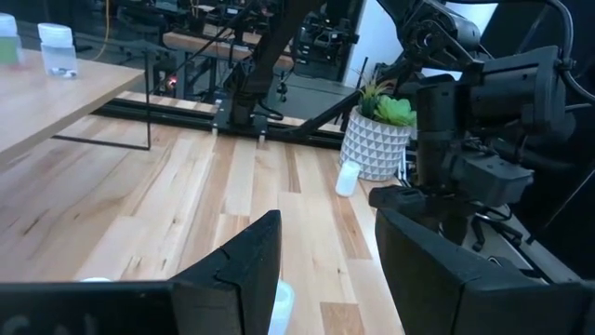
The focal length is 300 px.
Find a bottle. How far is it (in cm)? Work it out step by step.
Position in the image: (59, 52)
Endpoints: (54, 24), (62, 77)
Apparent span = √((62 - 54)² + (77 - 24)²) = 54 px
Real span ≈ 6.4 cm
Depth = focal length · real span / apparent span = 300 · 6.4 / 54 = 35.6 cm
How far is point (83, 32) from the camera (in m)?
3.497
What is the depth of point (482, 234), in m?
2.105
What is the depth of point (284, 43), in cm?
56.1
